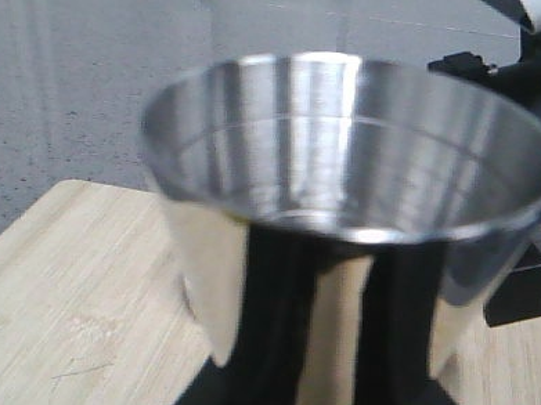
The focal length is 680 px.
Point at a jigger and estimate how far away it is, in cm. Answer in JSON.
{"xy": [356, 199], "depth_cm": 9.9}
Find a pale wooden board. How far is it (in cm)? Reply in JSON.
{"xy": [29, 373], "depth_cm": 24.4}
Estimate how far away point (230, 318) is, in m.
0.071
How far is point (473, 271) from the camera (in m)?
0.066
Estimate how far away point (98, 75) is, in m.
0.538
